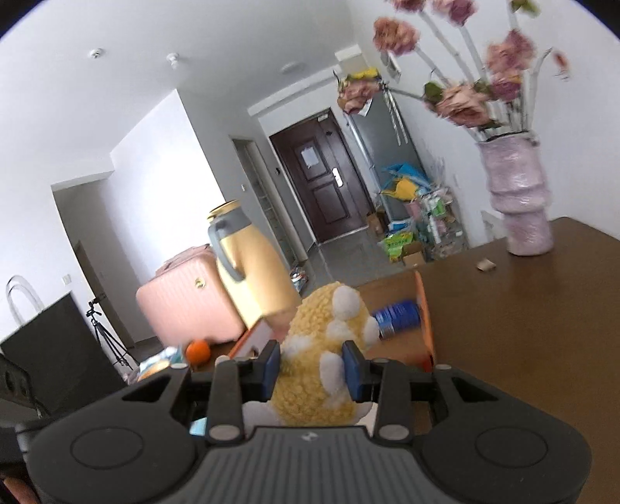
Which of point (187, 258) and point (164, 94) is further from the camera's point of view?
point (164, 94)

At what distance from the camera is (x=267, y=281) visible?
588mm

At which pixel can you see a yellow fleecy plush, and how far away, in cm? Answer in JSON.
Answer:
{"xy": [326, 349], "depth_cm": 14.3}

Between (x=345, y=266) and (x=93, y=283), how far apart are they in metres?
3.805

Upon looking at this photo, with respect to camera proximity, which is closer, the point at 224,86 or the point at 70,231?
the point at 224,86

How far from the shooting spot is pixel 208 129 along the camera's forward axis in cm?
287.3

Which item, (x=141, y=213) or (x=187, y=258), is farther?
(x=141, y=213)

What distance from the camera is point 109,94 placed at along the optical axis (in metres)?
1.772

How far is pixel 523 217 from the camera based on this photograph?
43.3cm

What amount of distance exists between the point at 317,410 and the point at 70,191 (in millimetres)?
5041

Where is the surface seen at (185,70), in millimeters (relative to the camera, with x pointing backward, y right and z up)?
(-2132, -1255, 2087)

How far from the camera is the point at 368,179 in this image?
4.463m

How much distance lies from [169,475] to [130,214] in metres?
3.931

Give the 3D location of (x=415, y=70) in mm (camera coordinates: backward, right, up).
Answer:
(-1312, 626, 1245)

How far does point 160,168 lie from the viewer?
2801 millimetres

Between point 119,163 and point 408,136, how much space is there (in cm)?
346.3

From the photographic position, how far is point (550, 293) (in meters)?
0.335

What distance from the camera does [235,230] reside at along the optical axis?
22.41 inches
